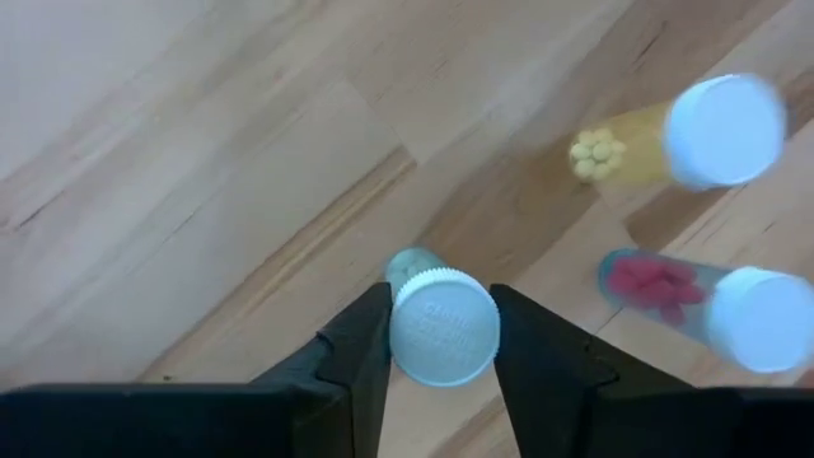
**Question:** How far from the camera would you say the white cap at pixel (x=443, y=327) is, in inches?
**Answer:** 3.4 in

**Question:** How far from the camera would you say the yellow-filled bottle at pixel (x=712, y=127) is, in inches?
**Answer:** 3.8 in

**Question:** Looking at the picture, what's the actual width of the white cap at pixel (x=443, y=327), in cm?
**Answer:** 2.3 cm

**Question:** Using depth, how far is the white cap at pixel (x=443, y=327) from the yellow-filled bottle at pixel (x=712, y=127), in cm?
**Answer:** 7.8 cm

